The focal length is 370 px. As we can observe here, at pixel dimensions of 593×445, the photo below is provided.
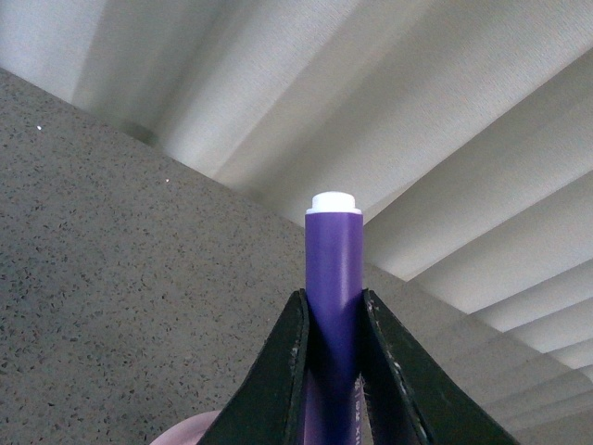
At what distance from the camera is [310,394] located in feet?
0.29

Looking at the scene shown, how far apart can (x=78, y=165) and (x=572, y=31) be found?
0.39 meters

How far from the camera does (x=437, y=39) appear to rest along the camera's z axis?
0.31 meters

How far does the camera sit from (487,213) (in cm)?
44.1

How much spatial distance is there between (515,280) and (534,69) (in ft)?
1.12

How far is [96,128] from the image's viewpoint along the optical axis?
31.6cm

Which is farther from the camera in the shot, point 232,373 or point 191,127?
point 191,127

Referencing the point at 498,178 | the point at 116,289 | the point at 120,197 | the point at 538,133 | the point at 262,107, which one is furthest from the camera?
the point at 498,178

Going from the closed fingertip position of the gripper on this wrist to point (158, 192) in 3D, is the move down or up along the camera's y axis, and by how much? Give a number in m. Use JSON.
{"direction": "up", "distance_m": 0.052}

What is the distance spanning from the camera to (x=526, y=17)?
0.28 metres

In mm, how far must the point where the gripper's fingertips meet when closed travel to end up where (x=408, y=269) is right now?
436

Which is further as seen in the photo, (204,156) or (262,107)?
(204,156)

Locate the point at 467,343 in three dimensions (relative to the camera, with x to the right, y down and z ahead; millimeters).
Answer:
(252, 171, 541)

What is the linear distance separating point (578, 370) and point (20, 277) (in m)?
1.01

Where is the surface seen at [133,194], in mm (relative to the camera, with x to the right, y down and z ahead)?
(-132, -27, 299)

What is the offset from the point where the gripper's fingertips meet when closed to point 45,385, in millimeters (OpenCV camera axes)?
(-137, 59, 85)

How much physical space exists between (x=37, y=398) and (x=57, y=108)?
22.5 centimetres

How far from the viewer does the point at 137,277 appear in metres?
0.26

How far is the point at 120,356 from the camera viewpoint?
0.22 meters

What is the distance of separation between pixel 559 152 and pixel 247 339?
371mm

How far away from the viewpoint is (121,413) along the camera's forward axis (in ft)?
0.66

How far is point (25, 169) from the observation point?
25.0cm

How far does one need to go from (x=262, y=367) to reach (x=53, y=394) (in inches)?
6.91

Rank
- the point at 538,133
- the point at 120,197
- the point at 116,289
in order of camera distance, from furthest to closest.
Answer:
1. the point at 538,133
2. the point at 120,197
3. the point at 116,289

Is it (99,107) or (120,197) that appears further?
(99,107)

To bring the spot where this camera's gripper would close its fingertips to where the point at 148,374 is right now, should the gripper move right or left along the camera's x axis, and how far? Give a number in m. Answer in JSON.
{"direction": "left", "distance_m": 0.098}

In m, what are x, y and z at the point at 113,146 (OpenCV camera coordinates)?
(-0.157, -0.069, 0.316)
